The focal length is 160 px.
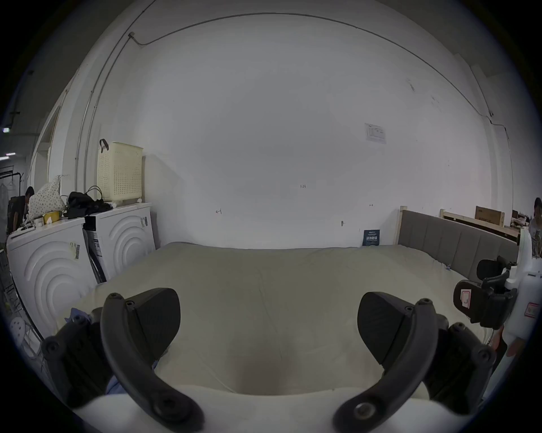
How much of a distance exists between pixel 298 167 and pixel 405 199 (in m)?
1.075

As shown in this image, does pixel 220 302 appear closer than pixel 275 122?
Yes

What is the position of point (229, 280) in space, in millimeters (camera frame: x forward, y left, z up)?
(703, 200, -302)

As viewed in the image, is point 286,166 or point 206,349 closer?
point 206,349

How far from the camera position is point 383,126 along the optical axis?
105.1 centimetres

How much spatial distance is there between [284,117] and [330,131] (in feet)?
1.224

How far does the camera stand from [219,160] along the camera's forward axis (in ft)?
3.699

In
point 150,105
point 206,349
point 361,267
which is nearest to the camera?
point 206,349

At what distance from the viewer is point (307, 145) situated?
3.621 ft

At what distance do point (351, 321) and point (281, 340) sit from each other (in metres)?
0.248

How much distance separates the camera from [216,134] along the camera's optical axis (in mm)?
1093

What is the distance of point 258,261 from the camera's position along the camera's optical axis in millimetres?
930

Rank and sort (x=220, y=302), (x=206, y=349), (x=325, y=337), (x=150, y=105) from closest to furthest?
(x=206, y=349), (x=325, y=337), (x=220, y=302), (x=150, y=105)

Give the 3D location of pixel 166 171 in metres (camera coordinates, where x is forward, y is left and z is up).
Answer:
(1.138, 0.887, 0.389)

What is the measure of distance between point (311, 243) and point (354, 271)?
48.1cm

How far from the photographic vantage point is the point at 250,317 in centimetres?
47.3

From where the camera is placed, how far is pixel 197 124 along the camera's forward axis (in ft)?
3.530

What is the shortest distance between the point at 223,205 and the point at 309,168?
702mm

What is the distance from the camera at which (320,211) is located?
1182 millimetres

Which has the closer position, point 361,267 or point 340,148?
point 361,267

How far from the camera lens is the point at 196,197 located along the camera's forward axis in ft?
3.852

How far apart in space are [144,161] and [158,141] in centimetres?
22.8

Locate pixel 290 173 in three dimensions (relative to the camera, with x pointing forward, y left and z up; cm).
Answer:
(113.9, -13.7, 32.1)
